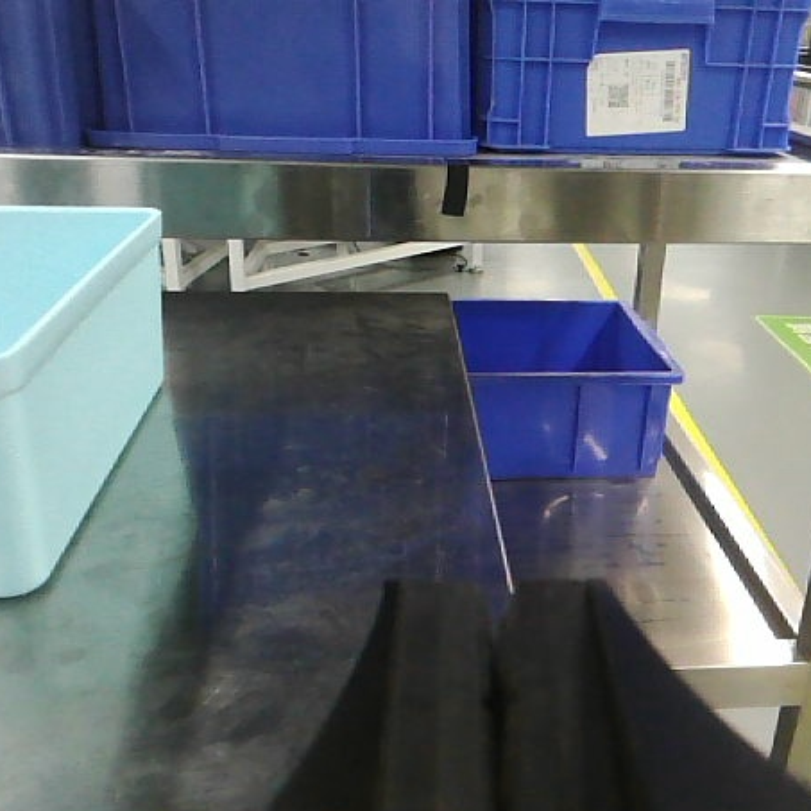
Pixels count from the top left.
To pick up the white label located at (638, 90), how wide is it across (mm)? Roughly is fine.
91mm
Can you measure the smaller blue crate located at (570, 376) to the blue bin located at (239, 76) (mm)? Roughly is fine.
565mm
